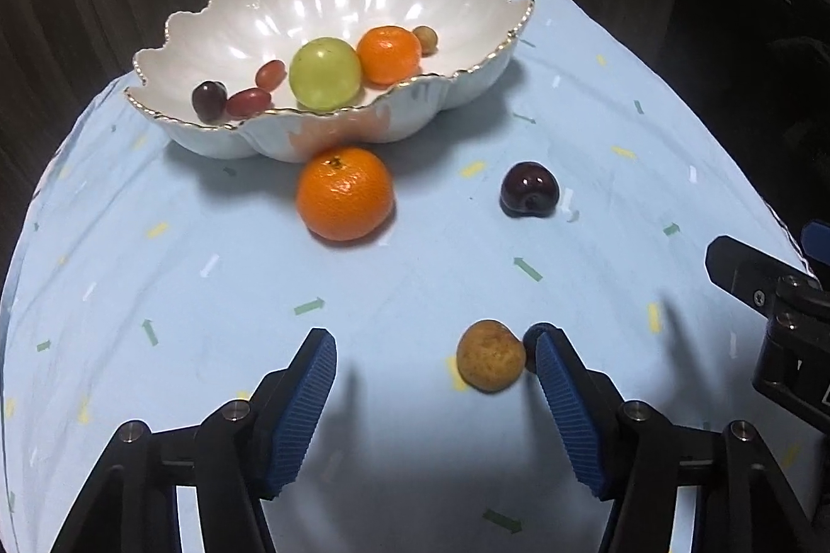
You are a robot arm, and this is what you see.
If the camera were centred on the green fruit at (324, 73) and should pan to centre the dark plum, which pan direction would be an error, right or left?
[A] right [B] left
[B]
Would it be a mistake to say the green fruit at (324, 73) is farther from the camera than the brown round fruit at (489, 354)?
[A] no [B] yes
[A]
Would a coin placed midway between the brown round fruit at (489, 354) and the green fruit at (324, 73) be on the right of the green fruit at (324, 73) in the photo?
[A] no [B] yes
[B]
